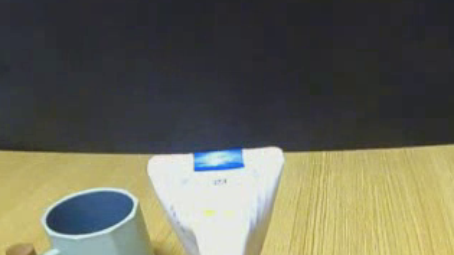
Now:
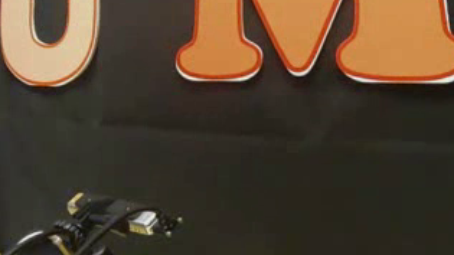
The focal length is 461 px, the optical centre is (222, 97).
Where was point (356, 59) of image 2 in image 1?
out of view
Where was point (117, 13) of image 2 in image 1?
out of view
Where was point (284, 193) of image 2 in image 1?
out of view
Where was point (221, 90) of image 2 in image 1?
out of view
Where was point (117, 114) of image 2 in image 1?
out of view
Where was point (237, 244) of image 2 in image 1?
[212, 66]
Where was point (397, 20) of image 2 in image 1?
out of view
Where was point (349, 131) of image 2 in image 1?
out of view
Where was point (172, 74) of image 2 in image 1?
out of view
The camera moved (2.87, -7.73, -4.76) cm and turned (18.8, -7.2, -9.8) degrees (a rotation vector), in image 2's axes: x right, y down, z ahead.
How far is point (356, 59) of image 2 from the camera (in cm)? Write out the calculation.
Match in image 1: out of view, so can't triangulate
Depth ~ 49.4 cm
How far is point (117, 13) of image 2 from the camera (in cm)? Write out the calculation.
Match in image 1: out of view, so can't triangulate
Depth ~ 64.2 cm
